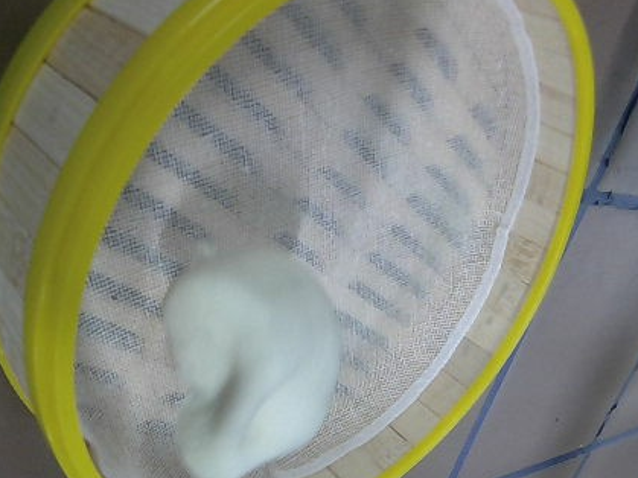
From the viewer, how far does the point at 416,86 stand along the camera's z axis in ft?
0.828

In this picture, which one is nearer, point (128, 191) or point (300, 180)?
point (128, 191)

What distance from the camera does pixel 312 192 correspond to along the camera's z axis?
24.4 centimetres

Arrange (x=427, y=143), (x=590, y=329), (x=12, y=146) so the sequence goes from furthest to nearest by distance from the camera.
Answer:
(x=590, y=329) → (x=427, y=143) → (x=12, y=146)

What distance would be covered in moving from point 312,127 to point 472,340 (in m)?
0.140

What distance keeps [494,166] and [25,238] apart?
7.67 inches

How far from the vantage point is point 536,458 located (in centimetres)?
58.4

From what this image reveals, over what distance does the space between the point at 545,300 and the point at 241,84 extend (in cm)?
31.4

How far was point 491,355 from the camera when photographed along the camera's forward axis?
314 mm

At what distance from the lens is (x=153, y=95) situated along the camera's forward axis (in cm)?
14.8

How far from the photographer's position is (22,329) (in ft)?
0.560

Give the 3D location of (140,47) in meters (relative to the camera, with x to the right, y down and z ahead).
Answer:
(-0.038, -0.041, 0.153)

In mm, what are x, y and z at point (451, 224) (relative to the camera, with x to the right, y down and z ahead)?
(56, -6, 303)

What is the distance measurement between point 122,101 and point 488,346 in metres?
0.218

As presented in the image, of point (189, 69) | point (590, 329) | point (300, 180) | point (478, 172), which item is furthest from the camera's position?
point (590, 329)

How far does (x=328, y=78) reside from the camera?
0.225 meters

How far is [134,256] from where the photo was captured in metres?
0.204

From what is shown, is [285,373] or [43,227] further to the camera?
[285,373]

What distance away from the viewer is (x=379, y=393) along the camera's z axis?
31.4 cm

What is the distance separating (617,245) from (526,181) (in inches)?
8.58

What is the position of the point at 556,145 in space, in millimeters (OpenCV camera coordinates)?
(94, -37, 287)

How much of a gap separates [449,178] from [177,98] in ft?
0.527
